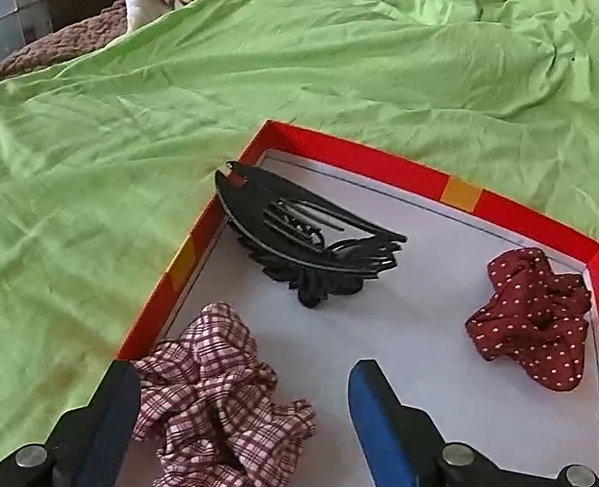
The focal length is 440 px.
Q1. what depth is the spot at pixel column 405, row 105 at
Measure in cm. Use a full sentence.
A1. The depth of the spot at pixel column 405, row 105 is 38.5cm.

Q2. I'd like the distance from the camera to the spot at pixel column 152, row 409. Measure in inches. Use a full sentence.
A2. Relative to the camera, the spot at pixel column 152, row 409 sits at a depth of 5.6in.

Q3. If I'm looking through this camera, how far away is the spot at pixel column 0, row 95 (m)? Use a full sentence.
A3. The estimated depth of the spot at pixel column 0, row 95 from the camera is 0.304m.

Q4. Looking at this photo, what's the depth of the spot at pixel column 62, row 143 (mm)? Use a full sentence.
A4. Seen from the camera, the spot at pixel column 62, row 143 lies at a depth of 279mm.

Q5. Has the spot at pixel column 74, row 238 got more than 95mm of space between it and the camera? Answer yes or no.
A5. yes

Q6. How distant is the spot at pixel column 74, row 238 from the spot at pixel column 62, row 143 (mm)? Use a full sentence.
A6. Taking depth into account, the spot at pixel column 62, row 143 and the spot at pixel column 74, row 238 are 96mm apart.

